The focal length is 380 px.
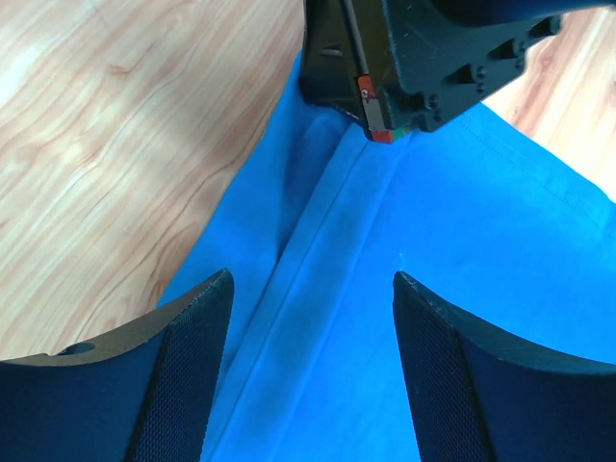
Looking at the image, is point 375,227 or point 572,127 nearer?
point 375,227

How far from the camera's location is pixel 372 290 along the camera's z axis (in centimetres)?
19.1

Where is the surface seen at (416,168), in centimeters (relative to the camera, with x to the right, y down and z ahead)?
(5.4, -3.5, 20.0)

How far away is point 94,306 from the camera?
0.527ft

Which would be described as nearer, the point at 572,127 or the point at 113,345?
the point at 113,345

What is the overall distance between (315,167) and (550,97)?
15.7 cm

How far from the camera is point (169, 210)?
0.559 feet

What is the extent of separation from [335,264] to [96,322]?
4.31 inches

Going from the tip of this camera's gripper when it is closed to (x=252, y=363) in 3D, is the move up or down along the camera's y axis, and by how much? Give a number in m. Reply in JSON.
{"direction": "down", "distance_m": 0.038}

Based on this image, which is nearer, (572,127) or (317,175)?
(317,175)

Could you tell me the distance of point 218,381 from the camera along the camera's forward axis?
0.542 feet

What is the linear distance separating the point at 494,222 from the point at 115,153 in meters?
0.198

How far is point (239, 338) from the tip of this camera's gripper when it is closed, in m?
0.047

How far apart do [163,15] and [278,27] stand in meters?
0.054

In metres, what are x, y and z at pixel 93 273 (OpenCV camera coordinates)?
(-0.096, 0.017, 0.161)

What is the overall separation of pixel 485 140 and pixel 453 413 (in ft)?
0.559

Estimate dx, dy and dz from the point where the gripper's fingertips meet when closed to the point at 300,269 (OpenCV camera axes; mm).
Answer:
(-5, -3, 29)

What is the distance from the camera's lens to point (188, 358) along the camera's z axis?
9.9cm

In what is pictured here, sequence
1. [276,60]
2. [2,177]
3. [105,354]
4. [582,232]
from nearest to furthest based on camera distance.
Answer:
[105,354], [2,177], [276,60], [582,232]

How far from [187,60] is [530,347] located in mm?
178

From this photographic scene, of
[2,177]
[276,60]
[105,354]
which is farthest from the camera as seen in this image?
[276,60]

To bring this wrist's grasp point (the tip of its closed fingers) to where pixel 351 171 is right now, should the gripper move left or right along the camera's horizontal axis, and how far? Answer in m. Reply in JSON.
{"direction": "right", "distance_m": 0.020}

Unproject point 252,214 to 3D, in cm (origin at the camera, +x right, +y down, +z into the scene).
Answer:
(-2.9, -0.9, 17.6)

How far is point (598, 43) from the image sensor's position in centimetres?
23.8

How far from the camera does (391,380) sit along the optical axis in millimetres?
191

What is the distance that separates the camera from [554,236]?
8.70 inches

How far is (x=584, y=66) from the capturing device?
0.234 meters
